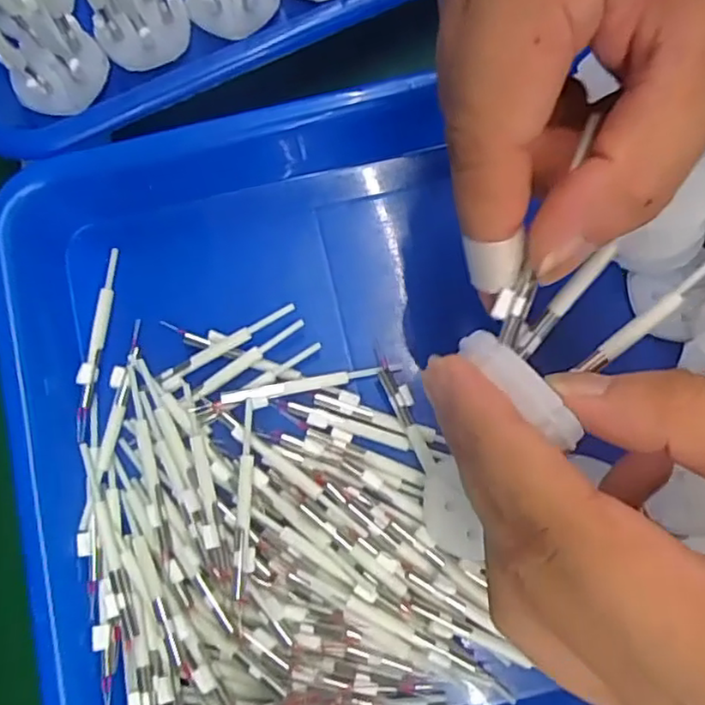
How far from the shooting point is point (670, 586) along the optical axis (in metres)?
0.117

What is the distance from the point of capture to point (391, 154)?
0.262 m

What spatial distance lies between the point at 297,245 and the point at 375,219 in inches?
1.32

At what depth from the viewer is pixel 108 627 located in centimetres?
21.8

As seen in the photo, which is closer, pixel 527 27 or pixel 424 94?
pixel 527 27

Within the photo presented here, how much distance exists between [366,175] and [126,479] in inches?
6.00

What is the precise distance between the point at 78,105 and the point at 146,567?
0.186 m

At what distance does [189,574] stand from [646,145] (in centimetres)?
18.9

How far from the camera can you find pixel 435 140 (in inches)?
10.28

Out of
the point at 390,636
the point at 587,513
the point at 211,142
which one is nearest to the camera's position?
the point at 587,513

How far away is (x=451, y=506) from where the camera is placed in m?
0.224

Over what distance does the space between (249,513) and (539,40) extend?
169 mm

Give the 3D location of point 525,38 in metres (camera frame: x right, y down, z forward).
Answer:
(0.036, -0.065, 0.133)

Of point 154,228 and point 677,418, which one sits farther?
point 154,228

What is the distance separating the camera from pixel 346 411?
9.46 inches

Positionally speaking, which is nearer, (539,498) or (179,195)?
(539,498)

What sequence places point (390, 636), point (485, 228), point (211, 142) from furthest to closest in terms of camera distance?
1. point (211, 142)
2. point (390, 636)
3. point (485, 228)

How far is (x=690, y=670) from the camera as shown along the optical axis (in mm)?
115

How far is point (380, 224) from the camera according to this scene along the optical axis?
0.853 feet

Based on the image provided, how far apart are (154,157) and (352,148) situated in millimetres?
77

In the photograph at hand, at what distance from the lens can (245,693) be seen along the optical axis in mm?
212

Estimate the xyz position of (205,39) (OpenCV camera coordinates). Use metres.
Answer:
(-0.062, -0.132, 0.271)

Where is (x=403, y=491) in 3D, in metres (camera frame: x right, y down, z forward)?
(0.019, 0.051, 0.235)
